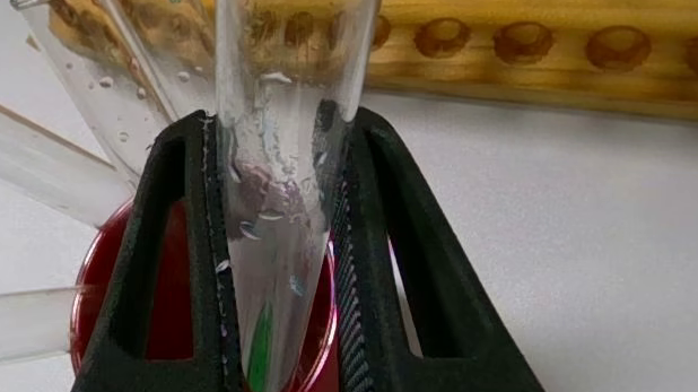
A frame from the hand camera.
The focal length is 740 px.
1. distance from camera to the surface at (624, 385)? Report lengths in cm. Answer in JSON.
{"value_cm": 24.1}
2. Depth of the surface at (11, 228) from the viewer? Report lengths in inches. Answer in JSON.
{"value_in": 13.3}
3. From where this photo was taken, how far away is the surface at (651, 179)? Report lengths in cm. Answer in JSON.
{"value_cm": 26.1}
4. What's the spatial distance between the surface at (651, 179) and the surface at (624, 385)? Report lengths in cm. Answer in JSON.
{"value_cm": 6.8}
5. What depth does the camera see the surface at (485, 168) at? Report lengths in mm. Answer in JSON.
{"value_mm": 279}
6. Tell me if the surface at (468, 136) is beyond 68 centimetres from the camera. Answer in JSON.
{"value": false}
